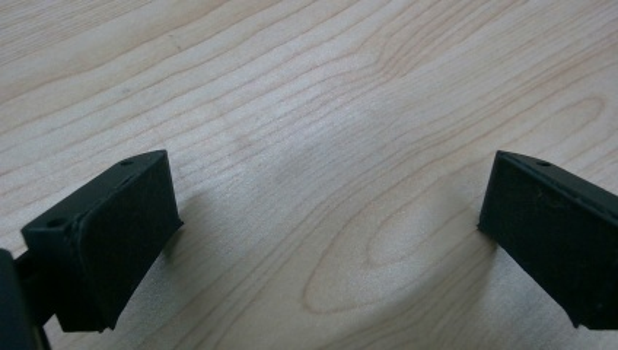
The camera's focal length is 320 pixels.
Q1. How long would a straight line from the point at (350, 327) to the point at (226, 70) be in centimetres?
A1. 9.6 centimetres

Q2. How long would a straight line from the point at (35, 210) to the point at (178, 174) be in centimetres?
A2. 4.6 centimetres

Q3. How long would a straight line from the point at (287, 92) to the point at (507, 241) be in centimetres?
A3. 8.2 centimetres

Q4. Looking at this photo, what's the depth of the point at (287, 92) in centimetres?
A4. 11.4 centimetres

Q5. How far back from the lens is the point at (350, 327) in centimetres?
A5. 9.2 centimetres

